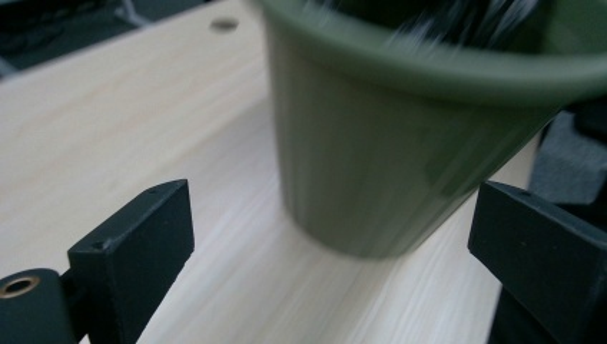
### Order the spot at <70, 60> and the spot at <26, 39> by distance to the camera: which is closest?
the spot at <70, 60>

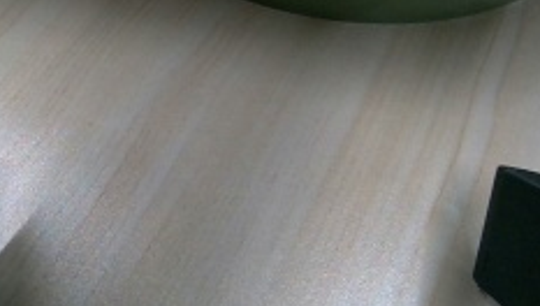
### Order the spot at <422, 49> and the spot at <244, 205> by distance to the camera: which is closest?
the spot at <244, 205>

